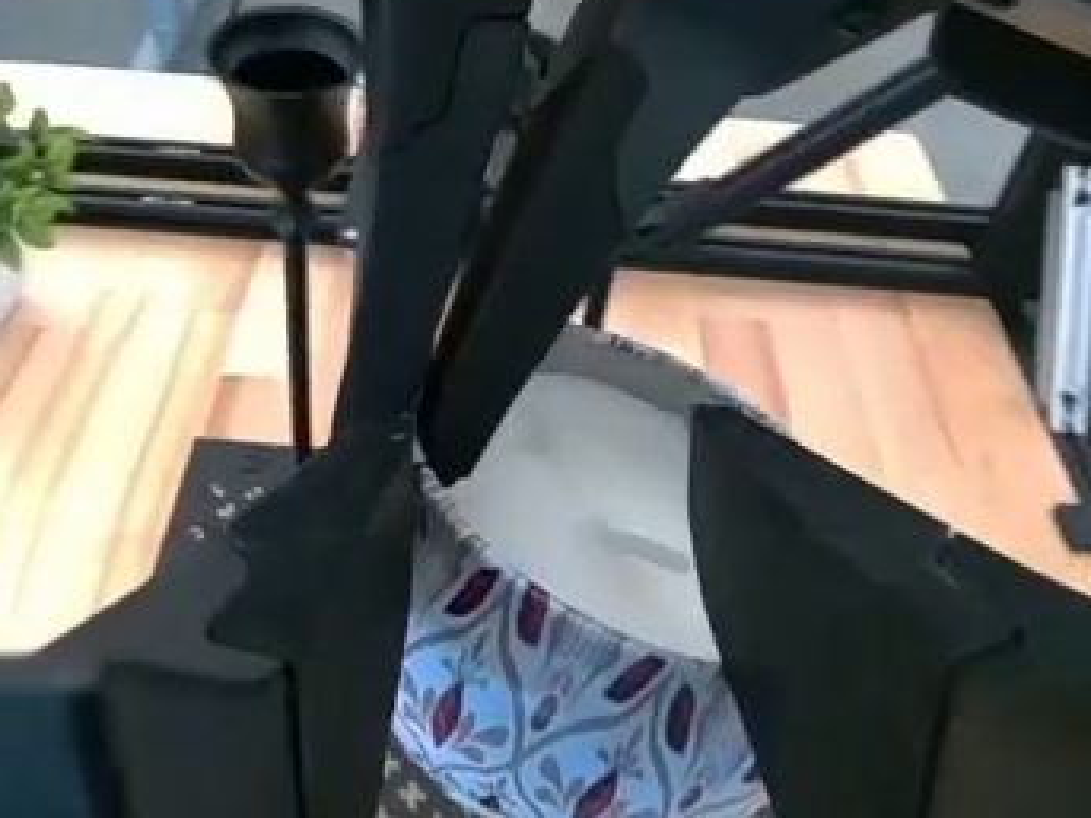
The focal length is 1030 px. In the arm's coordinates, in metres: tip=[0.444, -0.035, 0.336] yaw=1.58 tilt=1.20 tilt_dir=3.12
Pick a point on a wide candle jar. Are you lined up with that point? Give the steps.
Wide candle jar: pixel (555, 654)
Where the gripper would land if lowered vertically: (544, 537)
Offset right in the picture: about 0.000 m
Offset up in the picture: about -0.016 m
Picture right, in the arm's axes = (cos(yaw), sin(yaw)) = (cos(1.58), sin(1.58)) = (-0.009, 1.000)
Picture up, in the arm's axes = (-sin(yaw), cos(yaw)) = (-1.000, -0.009)
Move = offset right * picture right + offset up * picture up = 0.000 * (-0.009, 1.000) + (-0.016) * (-1.000, -0.009) = (0.016, 0.000) m
Target = tip + move = (0.444, -0.035) + (0.016, 0.000) = (0.460, -0.035) m
Distance to move = sqrt(0.016^2 + 0.000^2) = 0.016 m
Lined up (within 0.02 m)? 0.016 < 0.02, so yes
